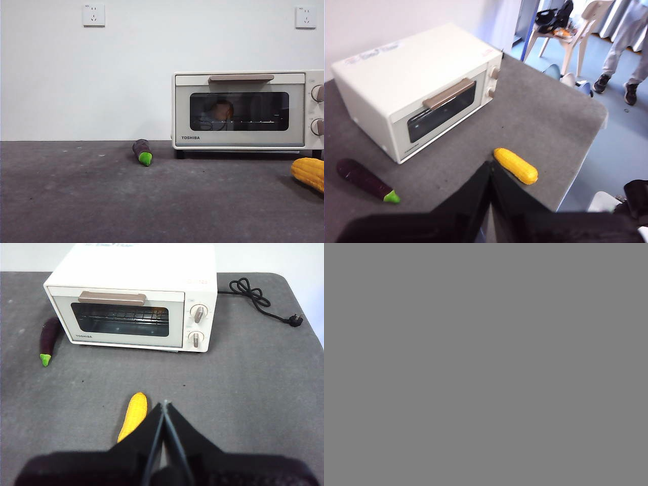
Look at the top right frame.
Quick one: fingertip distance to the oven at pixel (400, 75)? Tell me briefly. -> 17.2 inches from the fingertips.
